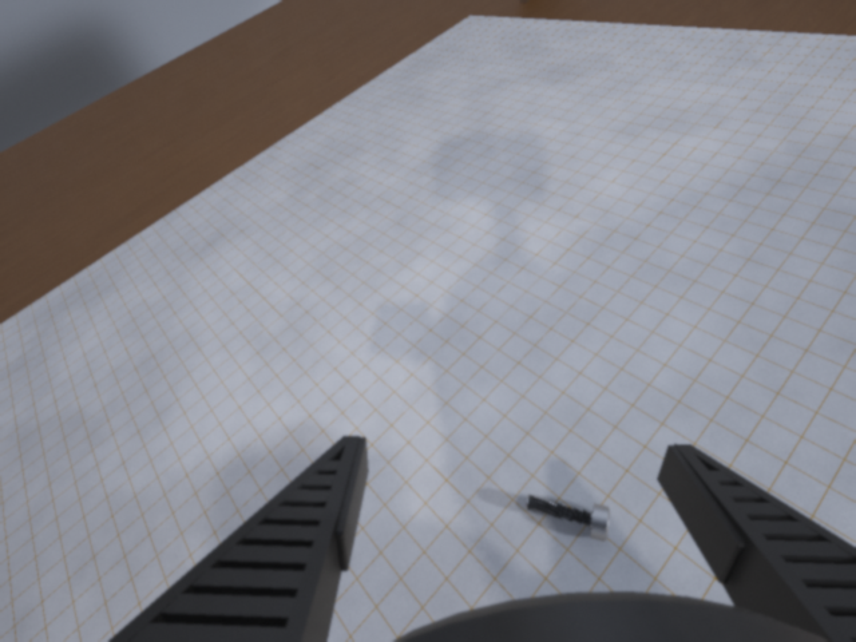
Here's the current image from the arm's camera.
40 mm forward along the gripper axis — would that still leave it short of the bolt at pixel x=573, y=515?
no
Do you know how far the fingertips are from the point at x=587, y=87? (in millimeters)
Roughly 327 mm.
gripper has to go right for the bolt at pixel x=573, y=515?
yes
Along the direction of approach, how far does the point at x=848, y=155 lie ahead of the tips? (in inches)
Approximately 6.3 in.
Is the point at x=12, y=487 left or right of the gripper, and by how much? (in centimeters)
Roughly 25.0 cm to the left.
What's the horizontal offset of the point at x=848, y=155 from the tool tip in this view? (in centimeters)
It comes to 19.6 cm to the right.
